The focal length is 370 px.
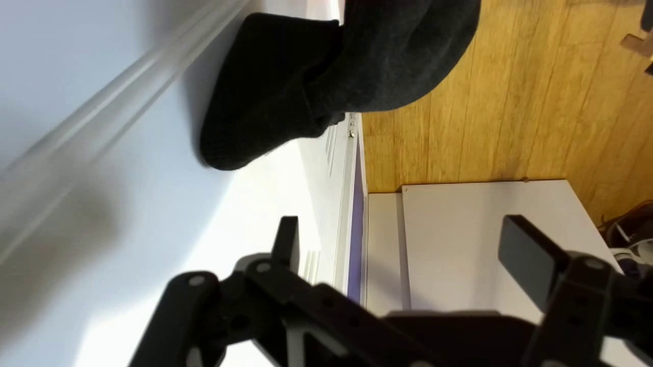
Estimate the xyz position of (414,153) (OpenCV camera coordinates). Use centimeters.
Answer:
(33.8, -12.5, 146.3)

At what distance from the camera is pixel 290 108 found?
0.228 m

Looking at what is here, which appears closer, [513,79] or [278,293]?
[278,293]

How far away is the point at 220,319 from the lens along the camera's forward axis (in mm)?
110

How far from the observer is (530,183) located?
1.496 meters

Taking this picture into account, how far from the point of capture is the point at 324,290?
3.75 inches

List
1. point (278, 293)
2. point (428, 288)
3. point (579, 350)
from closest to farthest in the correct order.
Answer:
point (579, 350) < point (278, 293) < point (428, 288)

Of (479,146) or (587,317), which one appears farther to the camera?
(479,146)

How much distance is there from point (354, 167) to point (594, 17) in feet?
2.908

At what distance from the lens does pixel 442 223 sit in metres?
1.397

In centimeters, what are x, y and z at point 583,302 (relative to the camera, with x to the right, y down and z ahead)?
(6.2, 2.8, 9.0)

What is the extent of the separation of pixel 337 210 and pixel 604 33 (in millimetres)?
1051

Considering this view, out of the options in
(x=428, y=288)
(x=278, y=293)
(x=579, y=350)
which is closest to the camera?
(x=579, y=350)

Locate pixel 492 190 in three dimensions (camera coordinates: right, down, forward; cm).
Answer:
(65.3, 2.1, 148.5)

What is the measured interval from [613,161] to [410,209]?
0.792 m

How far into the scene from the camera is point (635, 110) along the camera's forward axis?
51.05 inches

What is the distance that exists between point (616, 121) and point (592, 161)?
0.570 feet

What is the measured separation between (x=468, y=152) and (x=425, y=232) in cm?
35.8

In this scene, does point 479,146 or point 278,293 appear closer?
point 278,293

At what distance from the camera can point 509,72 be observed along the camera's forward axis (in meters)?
1.252

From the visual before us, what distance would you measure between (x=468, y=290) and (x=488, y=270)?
109 millimetres

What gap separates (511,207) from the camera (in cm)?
141.6

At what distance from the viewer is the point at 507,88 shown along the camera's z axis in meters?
1.285
